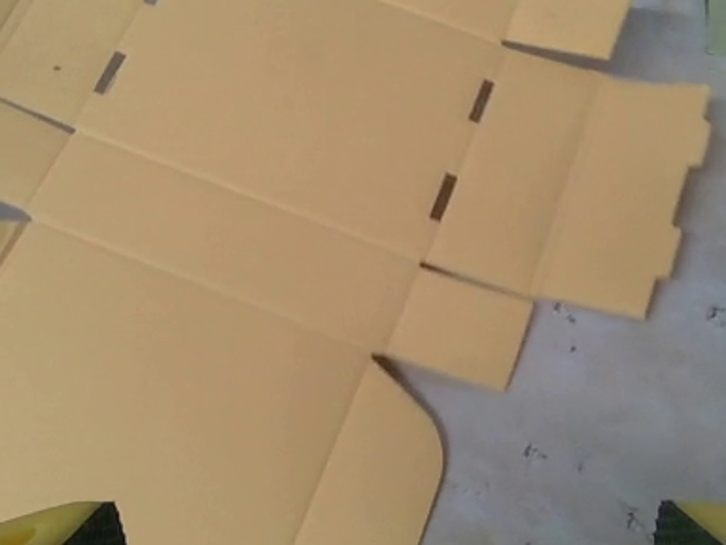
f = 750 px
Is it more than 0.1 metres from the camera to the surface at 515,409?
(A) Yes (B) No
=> A
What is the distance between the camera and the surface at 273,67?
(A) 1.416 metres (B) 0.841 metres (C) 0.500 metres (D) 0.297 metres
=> D
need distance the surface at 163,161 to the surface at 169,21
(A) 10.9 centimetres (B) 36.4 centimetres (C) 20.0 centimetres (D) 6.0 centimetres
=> D
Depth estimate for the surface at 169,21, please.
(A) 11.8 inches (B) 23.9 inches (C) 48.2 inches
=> A
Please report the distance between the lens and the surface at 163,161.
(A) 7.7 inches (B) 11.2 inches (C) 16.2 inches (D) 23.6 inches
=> B
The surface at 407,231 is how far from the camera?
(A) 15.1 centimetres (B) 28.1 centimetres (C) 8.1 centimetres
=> B
